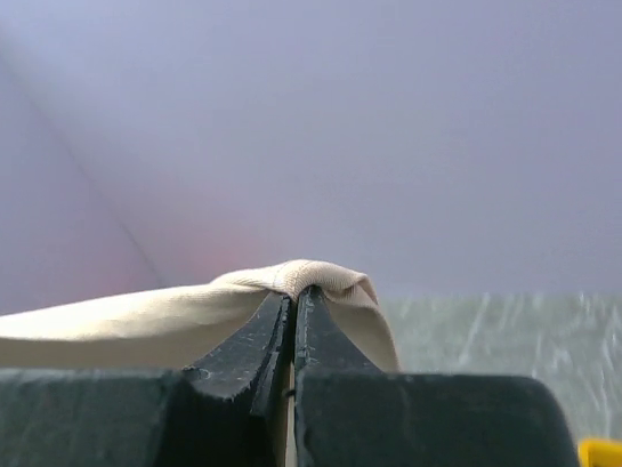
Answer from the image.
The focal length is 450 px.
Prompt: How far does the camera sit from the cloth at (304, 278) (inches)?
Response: 5.7 in.

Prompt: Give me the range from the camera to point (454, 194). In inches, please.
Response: 29.8 in.

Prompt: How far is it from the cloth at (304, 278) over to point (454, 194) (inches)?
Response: 26.2 in.

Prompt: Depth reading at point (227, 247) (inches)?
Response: 40.6 in.

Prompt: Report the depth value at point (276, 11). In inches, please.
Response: 24.5 in.

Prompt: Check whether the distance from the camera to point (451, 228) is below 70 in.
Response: Yes.

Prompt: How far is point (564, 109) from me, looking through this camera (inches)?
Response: 23.9 in.

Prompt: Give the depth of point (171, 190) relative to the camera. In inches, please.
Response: 37.4 in.

